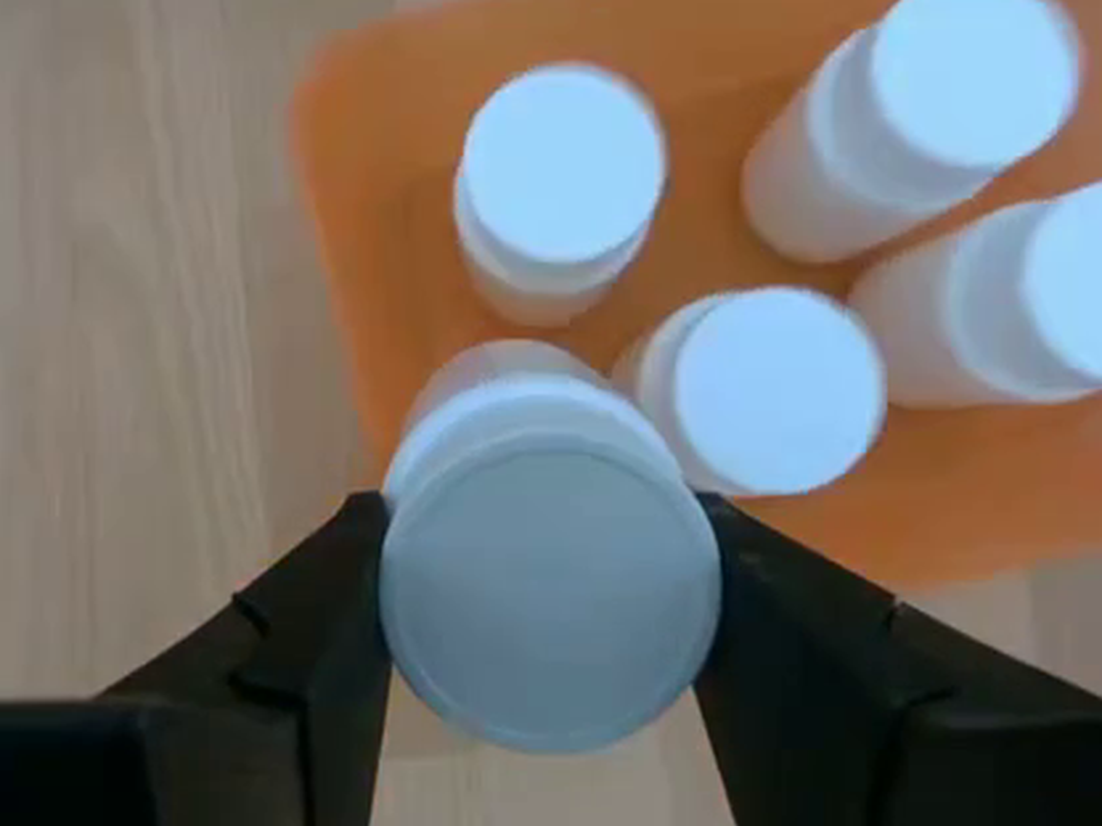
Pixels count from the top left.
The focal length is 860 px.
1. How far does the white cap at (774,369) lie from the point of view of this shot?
About 152 mm from the camera.
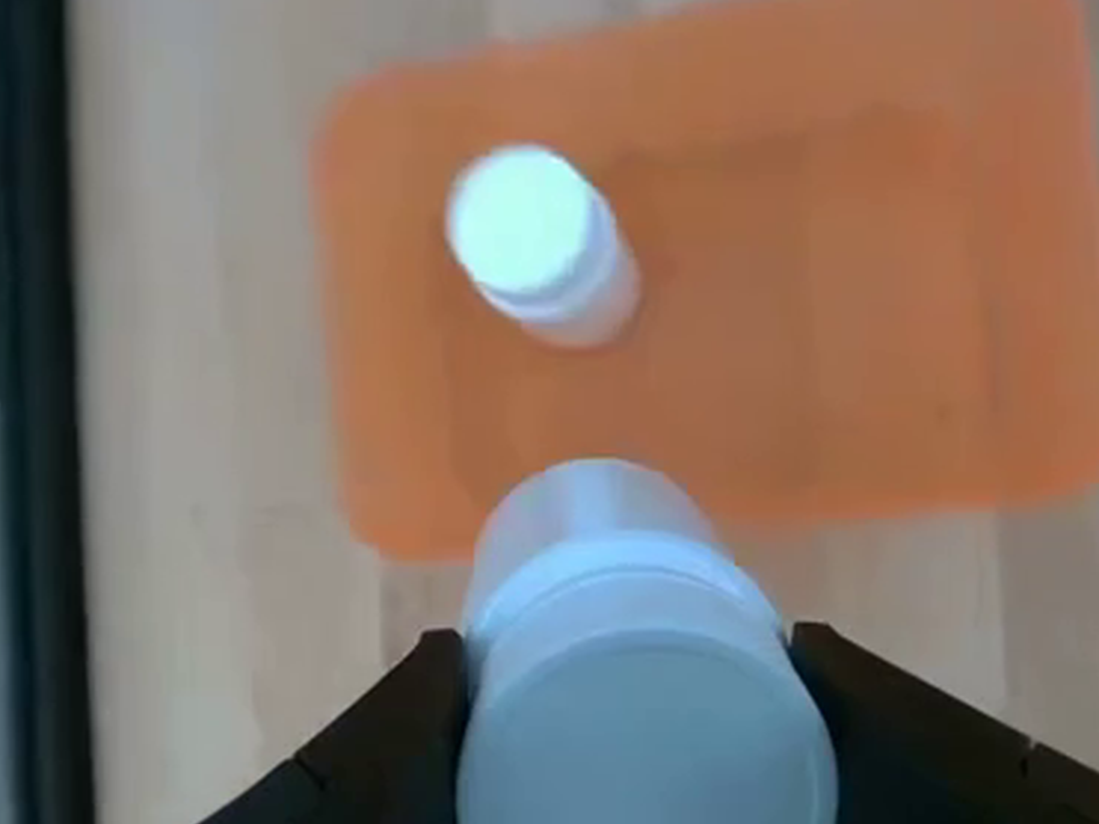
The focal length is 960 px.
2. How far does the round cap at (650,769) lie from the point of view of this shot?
About 76 mm from the camera.
